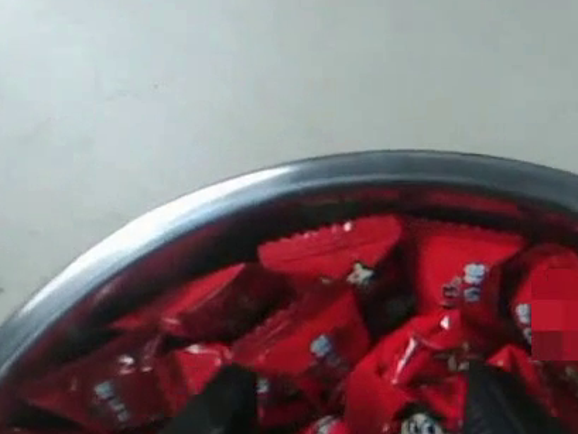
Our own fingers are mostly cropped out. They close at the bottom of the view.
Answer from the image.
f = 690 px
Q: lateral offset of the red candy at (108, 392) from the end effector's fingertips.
left by 57 millimeters
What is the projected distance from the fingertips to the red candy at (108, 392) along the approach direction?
35 millimeters
